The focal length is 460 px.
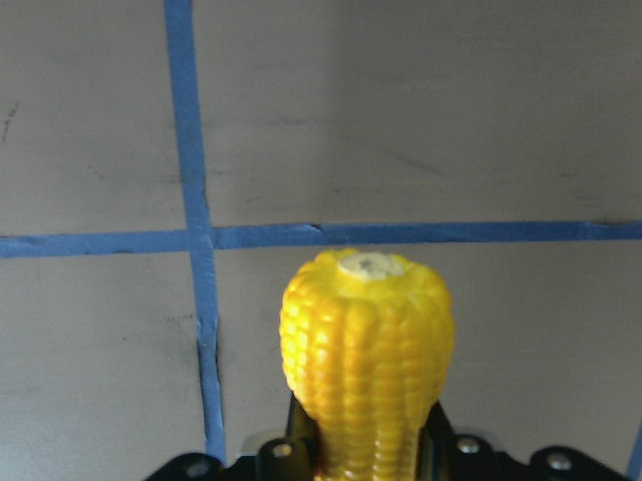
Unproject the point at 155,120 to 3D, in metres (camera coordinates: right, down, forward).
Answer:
(-0.068, -0.048, 0.186)

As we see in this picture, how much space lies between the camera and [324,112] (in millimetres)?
189

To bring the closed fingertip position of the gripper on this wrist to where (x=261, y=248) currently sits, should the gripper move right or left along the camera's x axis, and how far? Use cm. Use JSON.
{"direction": "left", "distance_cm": 4.1}

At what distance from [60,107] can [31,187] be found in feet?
0.120

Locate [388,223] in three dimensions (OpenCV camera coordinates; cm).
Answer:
(2.8, -0.7, 20.8)

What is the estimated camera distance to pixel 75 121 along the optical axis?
0.184 m

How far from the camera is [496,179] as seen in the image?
0.205 meters

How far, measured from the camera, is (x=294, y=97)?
18.7 cm

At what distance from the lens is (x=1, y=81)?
6.97 inches

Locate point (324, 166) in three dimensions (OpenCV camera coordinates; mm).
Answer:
(0, -31, 197)

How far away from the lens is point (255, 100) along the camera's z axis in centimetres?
18.6

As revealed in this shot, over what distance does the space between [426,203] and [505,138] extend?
0.140 ft

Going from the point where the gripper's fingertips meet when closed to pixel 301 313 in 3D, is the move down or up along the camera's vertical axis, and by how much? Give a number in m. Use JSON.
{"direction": "up", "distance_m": 0.040}

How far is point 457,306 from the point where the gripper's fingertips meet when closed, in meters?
0.088

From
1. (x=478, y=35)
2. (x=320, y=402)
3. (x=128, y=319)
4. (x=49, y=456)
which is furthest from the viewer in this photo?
(x=49, y=456)

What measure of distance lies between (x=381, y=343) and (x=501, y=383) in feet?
0.532

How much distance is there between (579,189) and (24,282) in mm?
252

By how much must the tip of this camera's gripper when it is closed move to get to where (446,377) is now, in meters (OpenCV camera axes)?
(0.051, 0.013, 0.080)

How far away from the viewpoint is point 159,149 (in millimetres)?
190

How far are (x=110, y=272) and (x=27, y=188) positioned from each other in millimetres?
48

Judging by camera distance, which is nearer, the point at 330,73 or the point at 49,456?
the point at 330,73

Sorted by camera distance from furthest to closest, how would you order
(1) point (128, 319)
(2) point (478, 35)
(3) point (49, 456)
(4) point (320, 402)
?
(3) point (49, 456)
(1) point (128, 319)
(2) point (478, 35)
(4) point (320, 402)

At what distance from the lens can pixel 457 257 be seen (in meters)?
0.216

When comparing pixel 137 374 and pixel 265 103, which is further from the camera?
pixel 137 374

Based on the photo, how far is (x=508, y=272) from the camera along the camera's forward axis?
22.1 centimetres

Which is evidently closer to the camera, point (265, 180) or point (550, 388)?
point (265, 180)

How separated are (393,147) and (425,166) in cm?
1.7
